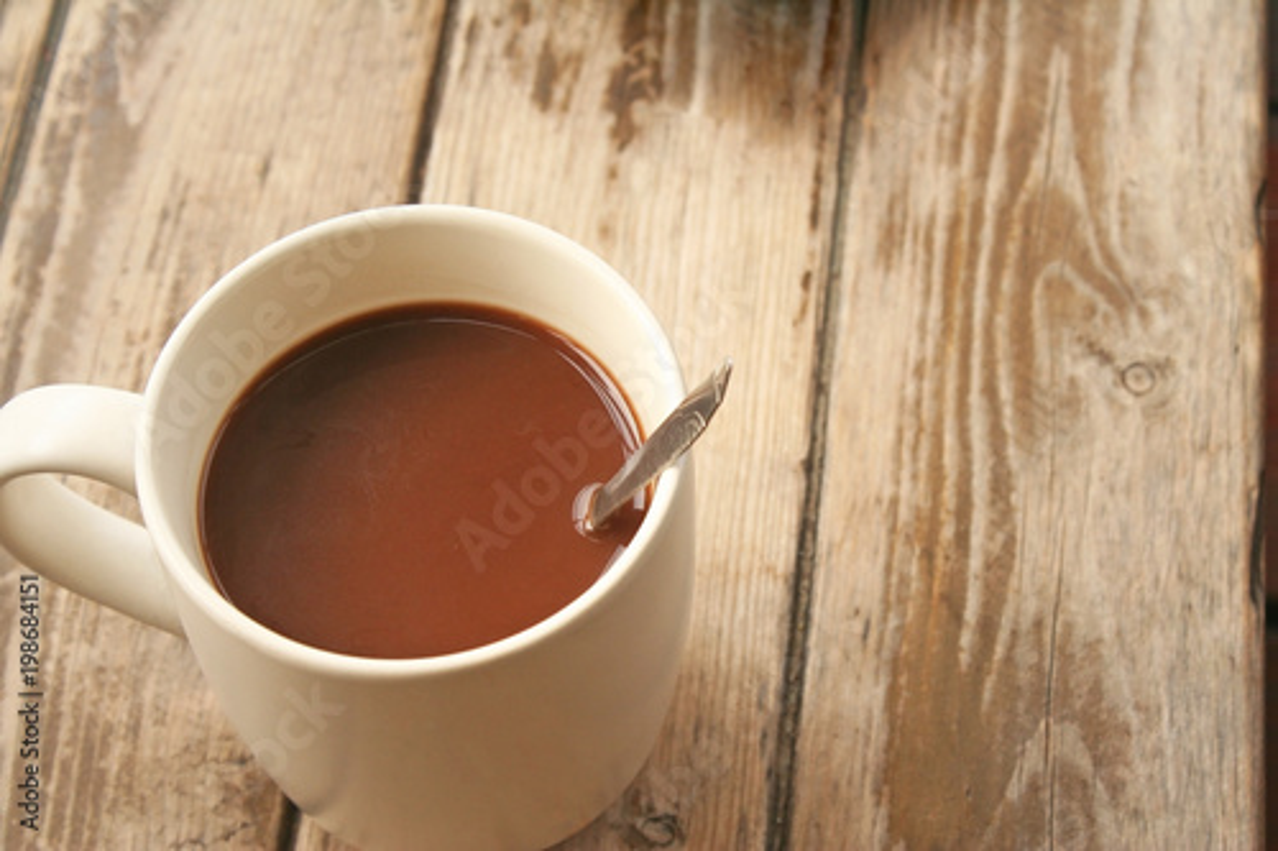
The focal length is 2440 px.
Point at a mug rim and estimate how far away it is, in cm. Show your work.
Location: (382, 665)
Edge pixels: (162, 563), (668, 338)
Span in pixels = sqrt((668 - 162)^2 + (563 - 338)^2) = 554 px
Actual span: about 8.5 cm
Distance = focal length * actual span / span in pixels = 2440 * 8.5 / 554 = 37.4 cm
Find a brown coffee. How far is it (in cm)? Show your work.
Location: (415, 484)
Edge pixels: (205, 545), (630, 417)
Span in pixels = sqrt((630 - 205)^2 + (545 - 417)^2) = 444 px
Actual span: about 7.4 cm
Distance = focal length * actual span / span in pixels = 2440 * 7.4 / 444 = 40.7 cm
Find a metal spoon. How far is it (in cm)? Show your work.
Location: (658, 451)
Edge pixels: (584, 527), (729, 359)
Span in pixels = sqrt((729 - 584)^2 + (527 - 359)^2) = 222 px
Actual span: about 3.5 cm
Distance = focal length * actual span / span in pixels = 2440 * 3.5 / 222 = 38.5 cm
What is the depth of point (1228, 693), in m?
0.47
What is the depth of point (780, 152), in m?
0.53
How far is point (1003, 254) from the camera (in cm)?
51.2
